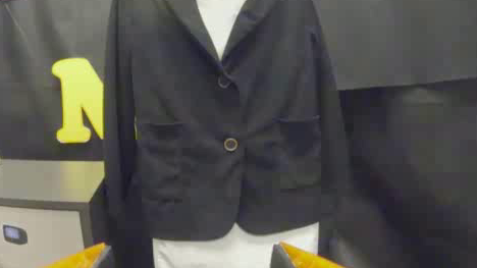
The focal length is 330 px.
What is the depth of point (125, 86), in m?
0.585
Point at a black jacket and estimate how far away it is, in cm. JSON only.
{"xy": [224, 131], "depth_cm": 55.6}
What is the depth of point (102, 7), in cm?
101.2
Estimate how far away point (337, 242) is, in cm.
94.9
